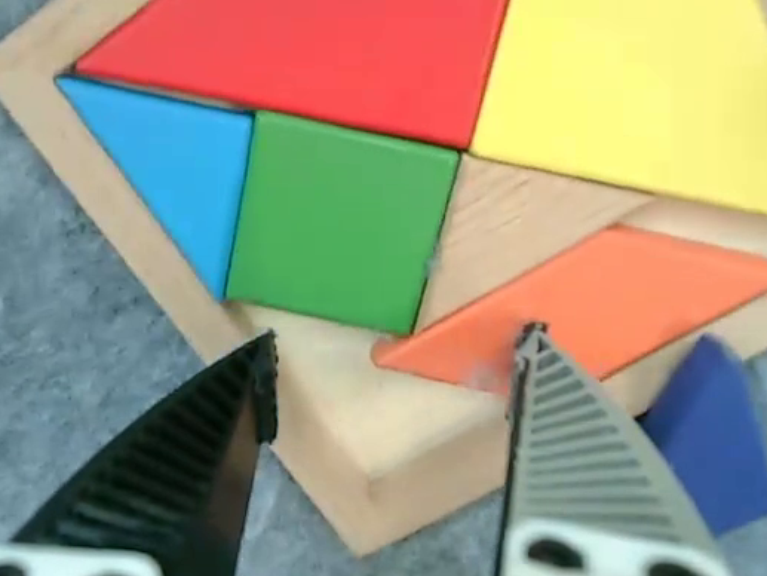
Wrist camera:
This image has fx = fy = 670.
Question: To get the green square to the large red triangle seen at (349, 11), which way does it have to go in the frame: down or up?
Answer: up

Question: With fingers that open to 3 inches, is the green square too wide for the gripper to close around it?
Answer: no

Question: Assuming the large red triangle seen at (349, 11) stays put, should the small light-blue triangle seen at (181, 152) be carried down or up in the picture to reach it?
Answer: up

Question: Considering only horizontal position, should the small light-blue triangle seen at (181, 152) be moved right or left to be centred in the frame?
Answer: right

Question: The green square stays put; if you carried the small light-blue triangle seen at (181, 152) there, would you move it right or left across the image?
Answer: right

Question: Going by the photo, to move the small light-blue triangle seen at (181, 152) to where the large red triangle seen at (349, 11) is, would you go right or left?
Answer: right

